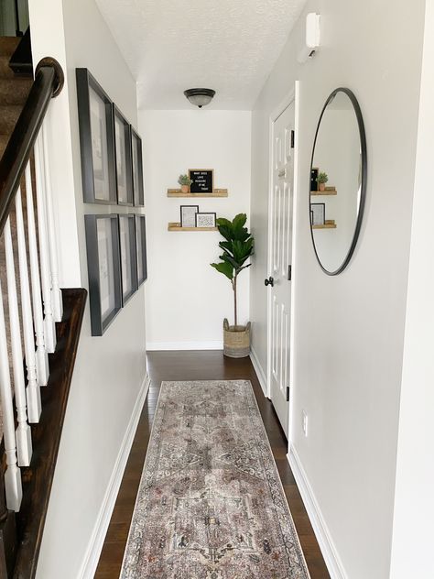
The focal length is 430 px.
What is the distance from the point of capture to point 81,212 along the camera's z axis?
69.1 inches

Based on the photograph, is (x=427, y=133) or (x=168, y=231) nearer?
(x=427, y=133)

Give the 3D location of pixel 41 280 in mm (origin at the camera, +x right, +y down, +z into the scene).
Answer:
(-600, -30, 1477)

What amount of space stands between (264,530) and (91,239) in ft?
5.02

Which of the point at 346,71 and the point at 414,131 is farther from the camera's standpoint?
the point at 346,71

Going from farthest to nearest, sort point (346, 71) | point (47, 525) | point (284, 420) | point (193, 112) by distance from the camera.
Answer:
1. point (193, 112)
2. point (284, 420)
3. point (346, 71)
4. point (47, 525)

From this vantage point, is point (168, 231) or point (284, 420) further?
point (168, 231)

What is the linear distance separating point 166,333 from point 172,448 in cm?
212

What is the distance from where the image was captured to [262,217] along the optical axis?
3.78 metres

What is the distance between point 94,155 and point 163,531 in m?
1.72

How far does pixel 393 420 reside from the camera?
1.22m

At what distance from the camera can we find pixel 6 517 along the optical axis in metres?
1.06

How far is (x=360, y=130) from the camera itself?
55.7 inches

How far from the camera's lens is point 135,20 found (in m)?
2.31

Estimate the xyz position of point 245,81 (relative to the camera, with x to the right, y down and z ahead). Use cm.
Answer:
(23, -164, 339)

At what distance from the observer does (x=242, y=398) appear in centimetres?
347

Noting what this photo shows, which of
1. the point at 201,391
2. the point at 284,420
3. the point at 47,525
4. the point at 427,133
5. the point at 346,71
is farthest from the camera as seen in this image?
the point at 201,391

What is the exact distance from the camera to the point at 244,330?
14.8 ft

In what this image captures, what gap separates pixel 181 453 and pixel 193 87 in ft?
9.28

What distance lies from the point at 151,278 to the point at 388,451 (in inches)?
144

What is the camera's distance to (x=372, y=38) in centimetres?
136

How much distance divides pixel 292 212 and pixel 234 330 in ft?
7.21

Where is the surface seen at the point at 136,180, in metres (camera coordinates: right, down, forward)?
(-0.56, -0.77, 3.04)
